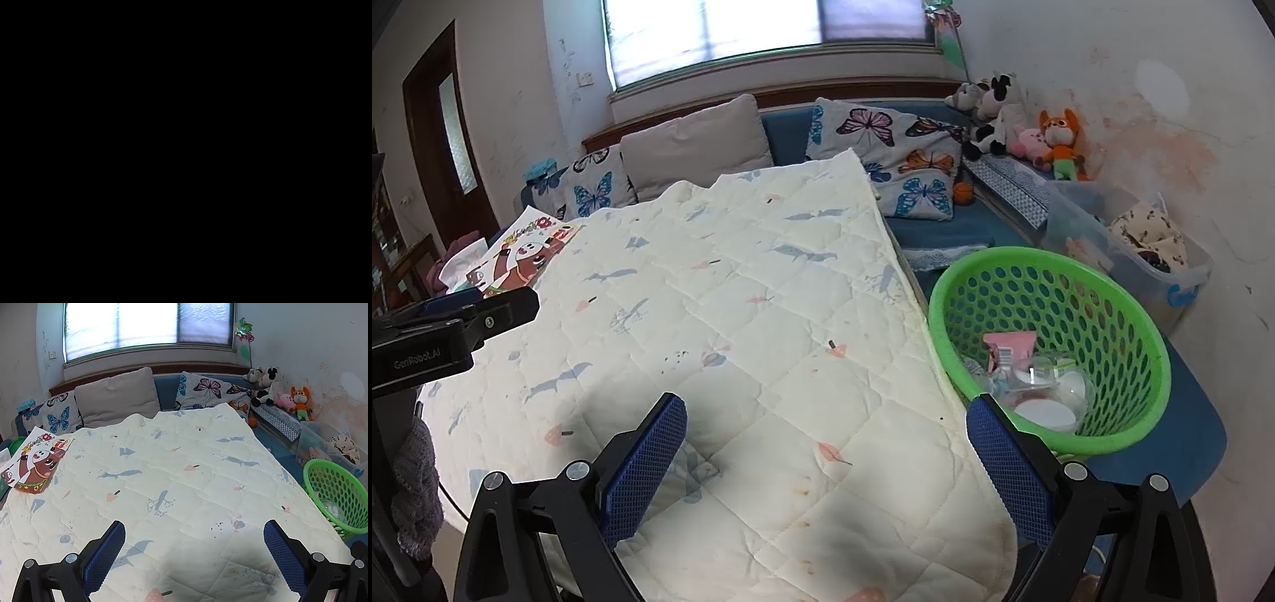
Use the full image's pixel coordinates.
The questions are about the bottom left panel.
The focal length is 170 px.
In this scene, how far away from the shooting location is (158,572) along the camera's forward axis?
7.58 inches

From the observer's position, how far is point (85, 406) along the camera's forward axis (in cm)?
107.8

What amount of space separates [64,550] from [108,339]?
208.5 cm

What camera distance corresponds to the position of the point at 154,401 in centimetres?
119.0

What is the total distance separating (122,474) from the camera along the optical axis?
36.8cm

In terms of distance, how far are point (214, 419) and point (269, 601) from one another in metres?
0.551

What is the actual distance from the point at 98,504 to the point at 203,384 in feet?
3.720

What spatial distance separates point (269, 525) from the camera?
0.095 metres

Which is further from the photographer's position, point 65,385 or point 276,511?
point 65,385

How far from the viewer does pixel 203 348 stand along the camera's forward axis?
176.0cm

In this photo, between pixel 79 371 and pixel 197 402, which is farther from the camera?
pixel 79 371

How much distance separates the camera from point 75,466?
15.56 inches

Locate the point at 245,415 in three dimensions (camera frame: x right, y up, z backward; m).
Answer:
(0.474, 0.296, -1.261)

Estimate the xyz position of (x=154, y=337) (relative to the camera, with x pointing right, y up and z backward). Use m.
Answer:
(-0.354, 1.342, -1.654)

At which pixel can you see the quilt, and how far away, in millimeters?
[166, 465], 390 millimeters

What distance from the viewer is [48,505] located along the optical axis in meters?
0.285

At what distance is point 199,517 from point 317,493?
452 millimetres

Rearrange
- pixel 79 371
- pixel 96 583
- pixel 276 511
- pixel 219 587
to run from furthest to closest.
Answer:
pixel 79 371 > pixel 276 511 > pixel 219 587 > pixel 96 583
